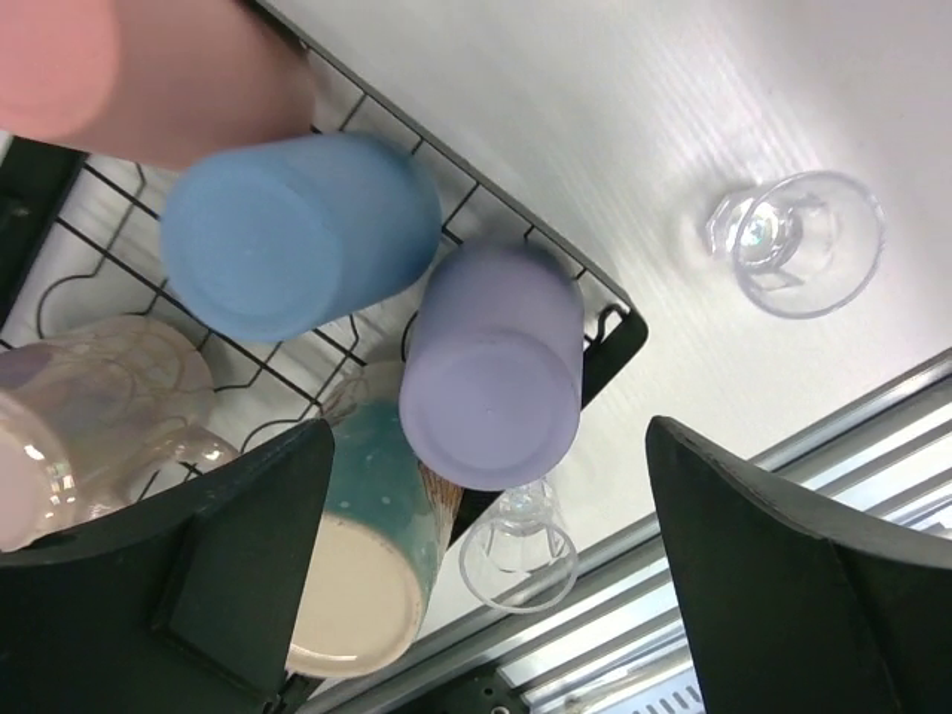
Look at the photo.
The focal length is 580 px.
Project the fingertip-to-pale pink cup vector onto the approach axis: how long is it?
[A] 6.9 cm
[B] 10.7 cm
[C] 4.5 cm

B

From the wrist camera, does the pale pink cup show up left or right of the gripper?
[A] right
[B] left

B

Do you know how far the fingertips are from the mug seen at (388, 516)?
[A] 8.0 cm
[B] 15.9 cm

A

Do we move right or left to line up with the dish rack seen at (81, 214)?
[A] right
[B] left

B

How much further along its pointing direction must the tool tip go to reach the level of the dish rack?
[A] 87.4 cm
[B] 8.5 cm
[C] 18.5 cm
[D] 40.2 cm

C

